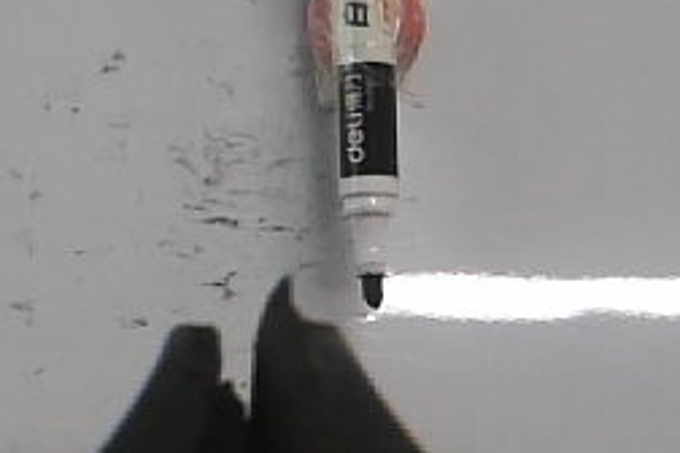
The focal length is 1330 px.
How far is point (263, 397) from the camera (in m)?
0.10
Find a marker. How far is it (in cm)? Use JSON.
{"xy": [362, 14], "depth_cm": 32.2}
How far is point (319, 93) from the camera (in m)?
0.34
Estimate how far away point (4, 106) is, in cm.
34.4
